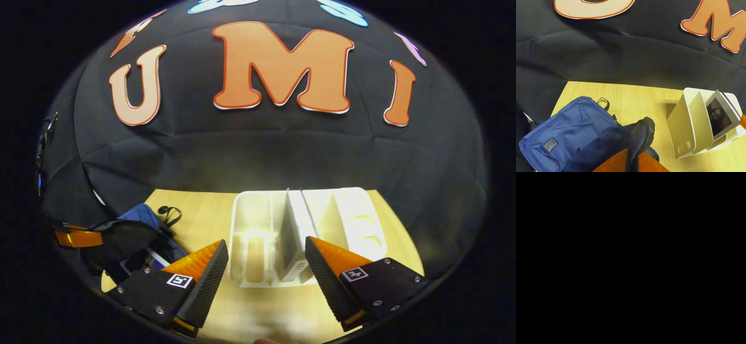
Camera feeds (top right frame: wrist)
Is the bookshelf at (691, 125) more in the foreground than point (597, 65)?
yes

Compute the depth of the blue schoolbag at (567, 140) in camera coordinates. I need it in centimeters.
26.4 centimeters

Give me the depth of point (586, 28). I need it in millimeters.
358 millimeters

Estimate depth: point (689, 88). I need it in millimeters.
422 millimeters

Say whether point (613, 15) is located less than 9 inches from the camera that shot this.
no

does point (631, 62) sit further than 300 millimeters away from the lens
yes

